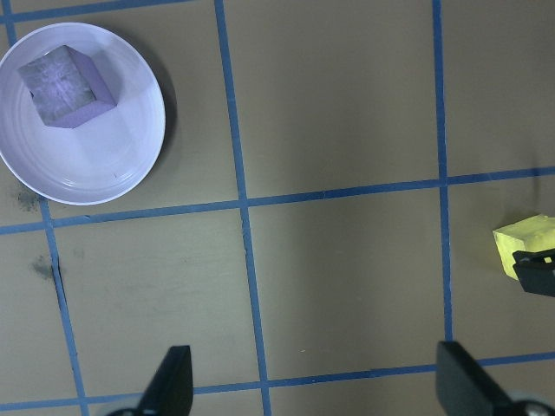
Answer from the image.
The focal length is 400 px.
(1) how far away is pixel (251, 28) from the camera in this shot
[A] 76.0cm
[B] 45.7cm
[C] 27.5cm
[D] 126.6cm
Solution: [B] 45.7cm
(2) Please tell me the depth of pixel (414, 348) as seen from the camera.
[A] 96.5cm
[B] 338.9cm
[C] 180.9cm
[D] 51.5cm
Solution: [D] 51.5cm
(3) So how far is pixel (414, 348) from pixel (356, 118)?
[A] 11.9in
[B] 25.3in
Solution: [A] 11.9in
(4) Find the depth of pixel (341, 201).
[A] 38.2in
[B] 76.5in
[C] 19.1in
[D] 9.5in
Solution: [C] 19.1in
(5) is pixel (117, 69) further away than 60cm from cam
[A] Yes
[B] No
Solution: [B] No
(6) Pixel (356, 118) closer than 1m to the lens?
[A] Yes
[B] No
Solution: [A] Yes
